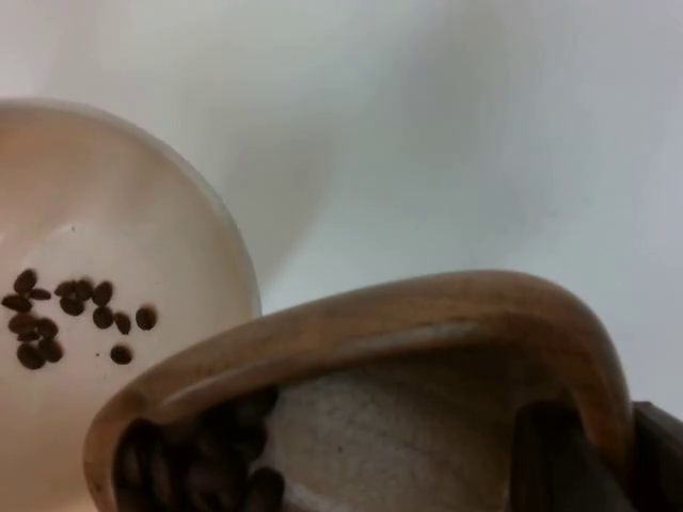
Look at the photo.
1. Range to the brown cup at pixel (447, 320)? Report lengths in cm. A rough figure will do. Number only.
11
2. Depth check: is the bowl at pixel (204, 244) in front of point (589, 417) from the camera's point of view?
No
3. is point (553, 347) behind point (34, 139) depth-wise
No
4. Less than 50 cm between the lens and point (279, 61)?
Yes
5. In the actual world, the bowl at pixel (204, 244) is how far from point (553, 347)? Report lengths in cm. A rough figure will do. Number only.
25
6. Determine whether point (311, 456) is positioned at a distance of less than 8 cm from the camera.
No
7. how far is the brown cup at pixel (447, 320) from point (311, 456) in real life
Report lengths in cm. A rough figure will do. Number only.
5
